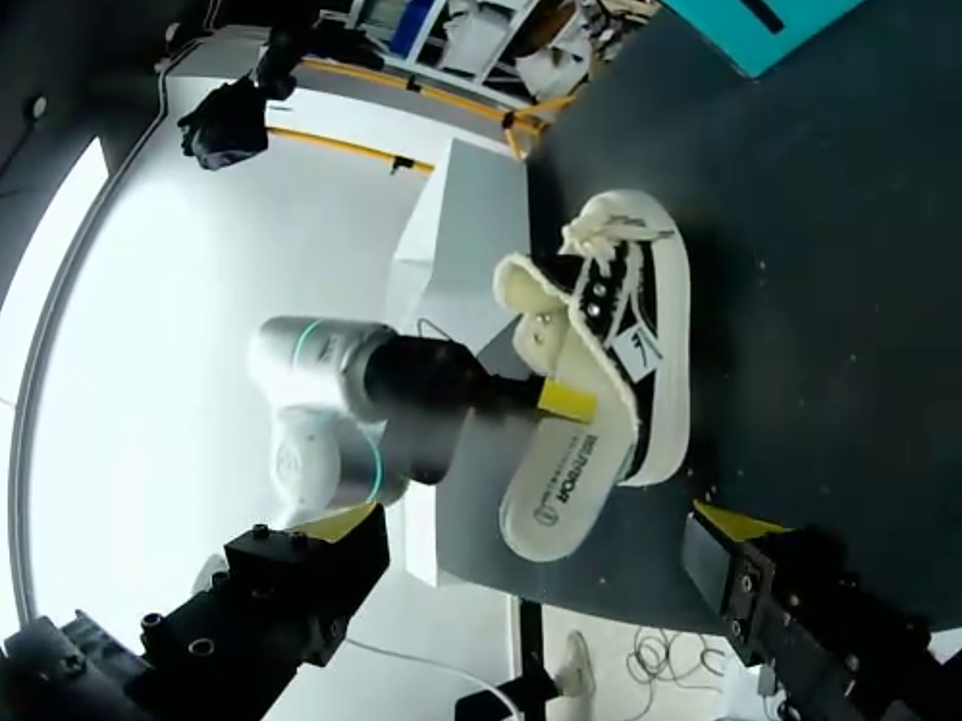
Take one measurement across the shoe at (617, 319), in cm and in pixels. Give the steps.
Actual size ≈ 17.0 cm
Endpoints: (563, 239), (687, 420)
Size in the image = √((687 - 563)² + (420 - 239)²) = 219 px
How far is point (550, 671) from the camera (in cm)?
144.6
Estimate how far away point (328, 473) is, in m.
0.355
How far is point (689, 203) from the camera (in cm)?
31.7
